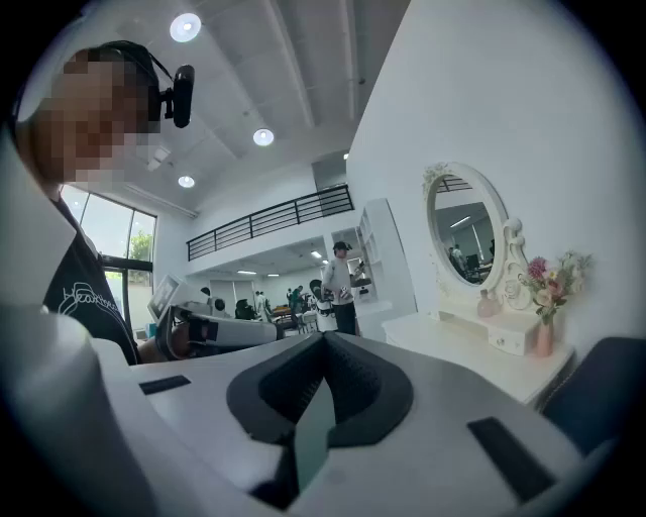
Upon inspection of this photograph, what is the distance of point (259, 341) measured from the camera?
0.144 m

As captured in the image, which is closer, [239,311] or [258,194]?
[239,311]

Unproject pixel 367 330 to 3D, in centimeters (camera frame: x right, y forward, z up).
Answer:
(45.9, 146.4, -73.6)

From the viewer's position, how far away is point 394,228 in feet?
4.913

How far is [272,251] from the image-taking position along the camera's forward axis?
13.720ft

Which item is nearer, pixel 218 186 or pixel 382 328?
pixel 382 328

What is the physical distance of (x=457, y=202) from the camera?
1.961 ft

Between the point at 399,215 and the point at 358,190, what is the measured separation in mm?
1708

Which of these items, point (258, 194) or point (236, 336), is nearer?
point (236, 336)

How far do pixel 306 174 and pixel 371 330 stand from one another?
4.549 meters

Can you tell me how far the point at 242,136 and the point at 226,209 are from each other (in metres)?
2.317

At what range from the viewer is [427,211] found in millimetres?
823

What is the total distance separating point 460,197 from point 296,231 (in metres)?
3.698

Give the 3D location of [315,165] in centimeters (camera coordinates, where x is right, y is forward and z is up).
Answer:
(-26.4, 460.4, 313.7)

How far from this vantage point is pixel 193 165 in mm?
3569

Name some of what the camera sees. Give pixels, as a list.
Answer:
- pink container [486, 302]

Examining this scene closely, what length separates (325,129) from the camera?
387.4 centimetres

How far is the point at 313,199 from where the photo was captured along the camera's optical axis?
4.122m
